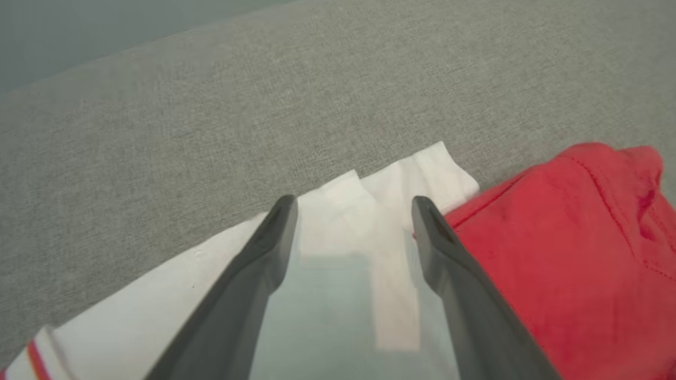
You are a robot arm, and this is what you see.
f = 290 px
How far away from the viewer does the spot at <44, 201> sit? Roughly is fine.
15 cm
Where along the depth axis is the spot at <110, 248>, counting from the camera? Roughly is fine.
14 cm
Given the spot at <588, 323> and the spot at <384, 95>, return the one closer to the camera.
the spot at <588, 323>
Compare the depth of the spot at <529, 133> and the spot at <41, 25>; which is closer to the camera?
the spot at <529, 133>
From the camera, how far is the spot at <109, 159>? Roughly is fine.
16 cm
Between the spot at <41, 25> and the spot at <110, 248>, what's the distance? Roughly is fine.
45 cm
